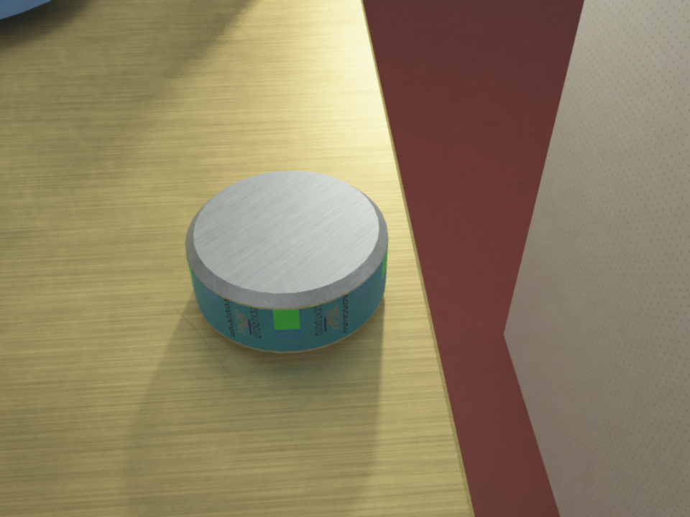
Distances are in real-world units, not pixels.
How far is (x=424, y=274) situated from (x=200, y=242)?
121.6 cm

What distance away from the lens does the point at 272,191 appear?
0.30 metres

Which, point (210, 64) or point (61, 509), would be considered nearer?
point (61, 509)

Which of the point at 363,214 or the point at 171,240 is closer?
the point at 363,214

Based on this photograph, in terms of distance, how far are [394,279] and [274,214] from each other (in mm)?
63

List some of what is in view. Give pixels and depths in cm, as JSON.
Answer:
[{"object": "can", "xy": [288, 261], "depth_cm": 27.3}]

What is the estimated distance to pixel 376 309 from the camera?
11.59 inches

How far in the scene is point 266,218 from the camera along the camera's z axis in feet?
0.96

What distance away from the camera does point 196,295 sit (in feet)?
0.95

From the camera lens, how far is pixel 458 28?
230.9 centimetres

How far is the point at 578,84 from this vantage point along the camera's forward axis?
0.92 m

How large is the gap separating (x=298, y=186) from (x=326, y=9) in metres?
0.26

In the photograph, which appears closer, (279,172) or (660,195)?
(279,172)

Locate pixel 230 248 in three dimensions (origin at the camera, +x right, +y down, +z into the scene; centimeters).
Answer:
(-4.6, -0.4, 27.8)

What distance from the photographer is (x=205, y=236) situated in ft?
0.93

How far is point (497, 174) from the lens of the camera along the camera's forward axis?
67.98 inches

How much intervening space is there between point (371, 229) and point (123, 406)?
12.0 centimetres

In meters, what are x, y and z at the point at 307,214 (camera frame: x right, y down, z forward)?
(-0.016, -0.019, 0.293)
